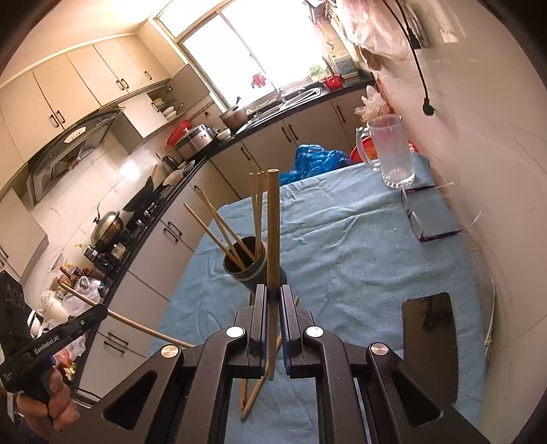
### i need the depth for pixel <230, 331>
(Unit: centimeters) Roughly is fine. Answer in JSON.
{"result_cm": 8}

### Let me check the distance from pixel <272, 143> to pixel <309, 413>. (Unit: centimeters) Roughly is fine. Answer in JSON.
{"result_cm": 155}

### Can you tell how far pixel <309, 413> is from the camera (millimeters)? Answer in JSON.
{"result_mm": 207}

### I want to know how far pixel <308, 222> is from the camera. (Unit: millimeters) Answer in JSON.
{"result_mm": 476}

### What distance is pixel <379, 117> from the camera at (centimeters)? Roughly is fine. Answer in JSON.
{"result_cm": 36}

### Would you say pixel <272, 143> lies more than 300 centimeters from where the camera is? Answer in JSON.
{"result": false}

